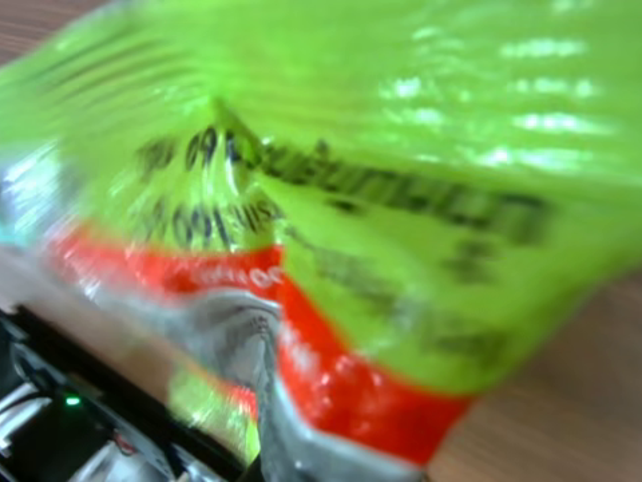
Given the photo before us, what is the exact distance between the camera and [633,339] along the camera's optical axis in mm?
105

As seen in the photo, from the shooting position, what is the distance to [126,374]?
0.373 meters

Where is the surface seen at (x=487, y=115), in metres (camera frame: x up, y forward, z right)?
(0.026, 0.089, 0.034)

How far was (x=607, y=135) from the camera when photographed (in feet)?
0.261

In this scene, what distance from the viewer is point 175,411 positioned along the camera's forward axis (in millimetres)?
347

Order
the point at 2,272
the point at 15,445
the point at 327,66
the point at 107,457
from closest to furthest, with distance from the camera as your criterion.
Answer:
the point at 327,66 → the point at 15,445 → the point at 107,457 → the point at 2,272

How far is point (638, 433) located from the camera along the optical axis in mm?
120

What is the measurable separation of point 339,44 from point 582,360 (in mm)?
105

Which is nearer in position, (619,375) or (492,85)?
(492,85)

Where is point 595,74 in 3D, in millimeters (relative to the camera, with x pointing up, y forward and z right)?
(30, 76, 49)

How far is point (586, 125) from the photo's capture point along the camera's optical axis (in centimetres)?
8.0

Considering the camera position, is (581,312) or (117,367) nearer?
(581,312)

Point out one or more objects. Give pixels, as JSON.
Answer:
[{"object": "bag", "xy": [416, 174]}]

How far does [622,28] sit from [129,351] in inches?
13.73

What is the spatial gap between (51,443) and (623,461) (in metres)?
0.386

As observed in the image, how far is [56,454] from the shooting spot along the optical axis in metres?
0.345

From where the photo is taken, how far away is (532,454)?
0.490 ft
